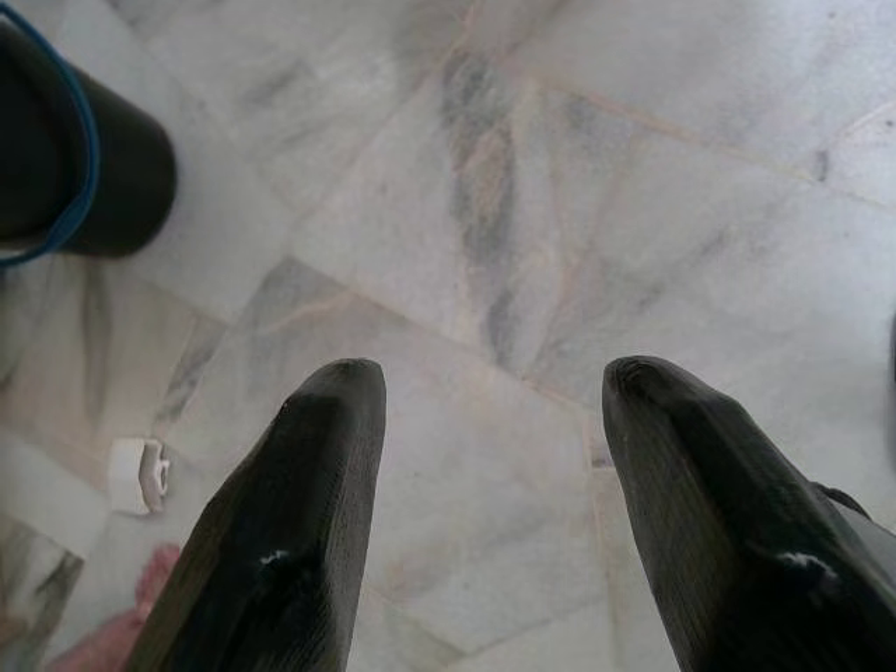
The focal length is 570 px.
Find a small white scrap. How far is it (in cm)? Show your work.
Pixel: (139, 475)
Edge pixels: (133, 515), (142, 439)
Size in the image = √((142 - 133)² + (515 - 439)²) = 77 px
Physical size ≈ 10.9 cm
Distance = focal length × physical size / size in the image = 570 × 10.9 / 77 = 80.7 cm
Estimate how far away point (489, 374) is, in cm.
66.5
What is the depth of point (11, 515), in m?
0.876
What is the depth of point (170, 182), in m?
0.809
